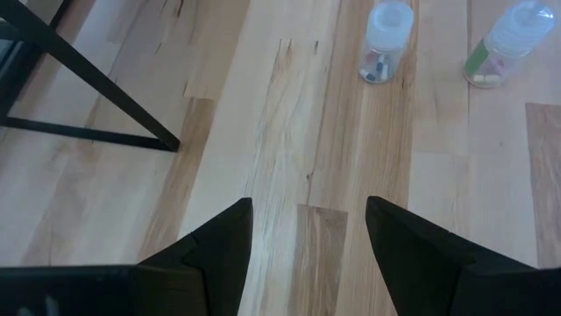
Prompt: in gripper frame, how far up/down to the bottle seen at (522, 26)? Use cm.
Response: up by 7.6 cm

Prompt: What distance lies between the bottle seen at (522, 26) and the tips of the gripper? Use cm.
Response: about 20.7 cm

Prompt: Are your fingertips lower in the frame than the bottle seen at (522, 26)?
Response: yes

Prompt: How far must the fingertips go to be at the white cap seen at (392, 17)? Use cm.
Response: about 17.3 cm

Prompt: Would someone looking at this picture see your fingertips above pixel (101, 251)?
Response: yes

